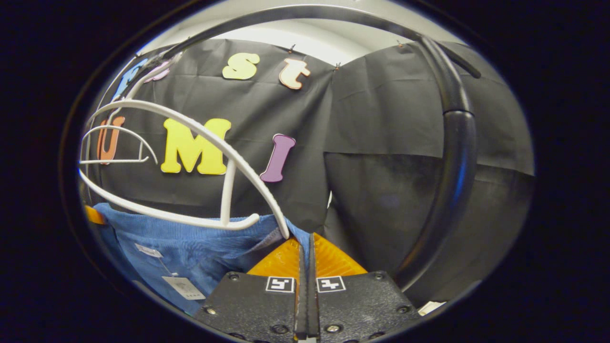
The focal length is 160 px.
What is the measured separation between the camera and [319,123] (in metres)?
0.83

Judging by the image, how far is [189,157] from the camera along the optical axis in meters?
0.52

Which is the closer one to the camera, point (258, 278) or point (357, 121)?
point (258, 278)

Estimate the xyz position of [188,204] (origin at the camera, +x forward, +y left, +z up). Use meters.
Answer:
(0.534, 0.543, -0.153)

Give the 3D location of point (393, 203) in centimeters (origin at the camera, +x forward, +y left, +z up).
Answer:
(51.2, -34.1, -12.5)

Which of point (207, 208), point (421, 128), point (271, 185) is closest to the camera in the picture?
point (421, 128)

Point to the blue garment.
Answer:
(200, 247)

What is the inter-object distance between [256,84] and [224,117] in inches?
9.95

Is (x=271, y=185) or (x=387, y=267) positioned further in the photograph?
(x=271, y=185)

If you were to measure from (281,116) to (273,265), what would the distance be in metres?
0.75

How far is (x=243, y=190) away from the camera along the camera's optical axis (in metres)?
0.68

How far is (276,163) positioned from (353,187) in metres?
0.40

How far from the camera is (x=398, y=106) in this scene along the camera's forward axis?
1.542 feet

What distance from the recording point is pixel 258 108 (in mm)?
625

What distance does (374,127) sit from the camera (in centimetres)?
58.9

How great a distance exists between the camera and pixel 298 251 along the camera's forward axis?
105 mm

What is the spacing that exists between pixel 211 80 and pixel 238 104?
0.22 m

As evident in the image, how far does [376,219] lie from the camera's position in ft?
1.87
